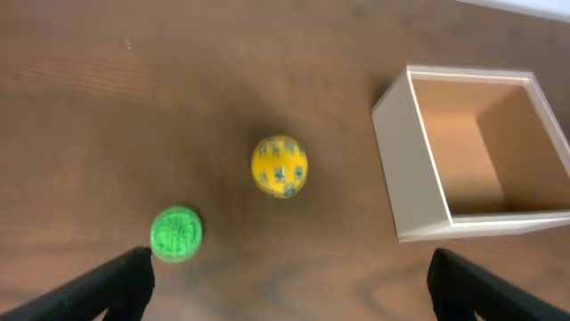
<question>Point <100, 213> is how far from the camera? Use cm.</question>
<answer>It's roughly 31.7 centimeters from the lens.</answer>
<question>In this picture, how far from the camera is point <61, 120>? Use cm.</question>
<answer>Close to 34.9 centimeters.</answer>
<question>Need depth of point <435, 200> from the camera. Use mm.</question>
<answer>289 millimeters or so.</answer>
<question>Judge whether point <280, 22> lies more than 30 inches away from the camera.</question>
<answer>no</answer>
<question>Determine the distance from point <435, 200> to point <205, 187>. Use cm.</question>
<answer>Looks like 25.4 centimeters.</answer>
